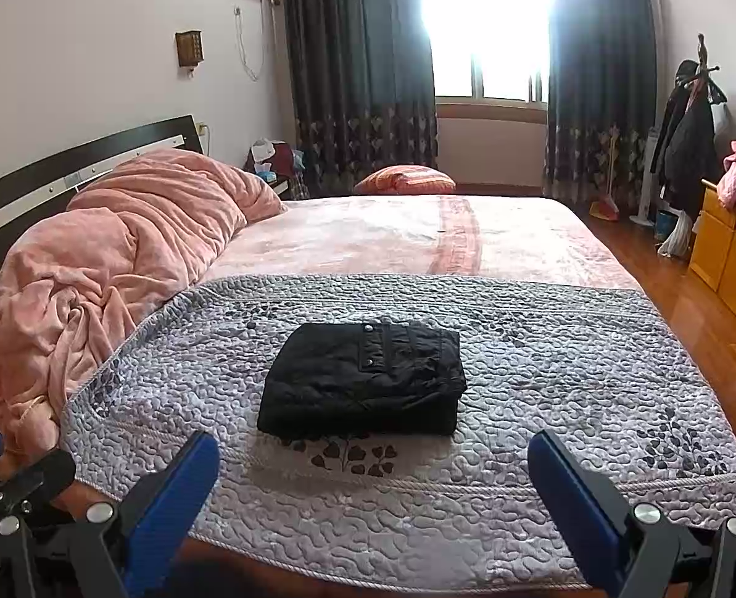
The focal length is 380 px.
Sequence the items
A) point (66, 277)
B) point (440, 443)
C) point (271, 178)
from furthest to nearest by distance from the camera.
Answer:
point (271, 178) > point (66, 277) > point (440, 443)

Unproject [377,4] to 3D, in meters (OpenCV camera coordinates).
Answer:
(0.068, -2.644, 2.611)

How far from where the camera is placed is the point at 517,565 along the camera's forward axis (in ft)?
1.197

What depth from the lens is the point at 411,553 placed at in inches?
16.02

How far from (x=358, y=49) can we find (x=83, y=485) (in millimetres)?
3550

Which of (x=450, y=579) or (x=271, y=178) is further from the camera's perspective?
(x=271, y=178)

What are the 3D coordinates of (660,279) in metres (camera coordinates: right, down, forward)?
(1.941, -0.172, 1.967)

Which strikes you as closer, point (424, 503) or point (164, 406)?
point (424, 503)

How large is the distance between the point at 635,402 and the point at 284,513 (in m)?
0.645

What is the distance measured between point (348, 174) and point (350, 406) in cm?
327.0

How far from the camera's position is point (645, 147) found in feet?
8.984

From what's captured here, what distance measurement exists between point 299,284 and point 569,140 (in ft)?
10.225

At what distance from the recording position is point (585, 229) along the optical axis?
135.1 cm

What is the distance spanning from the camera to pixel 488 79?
2976 millimetres

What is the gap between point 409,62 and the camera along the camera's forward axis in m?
2.874

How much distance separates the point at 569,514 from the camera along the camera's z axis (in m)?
0.072

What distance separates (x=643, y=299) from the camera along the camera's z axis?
2.846 ft
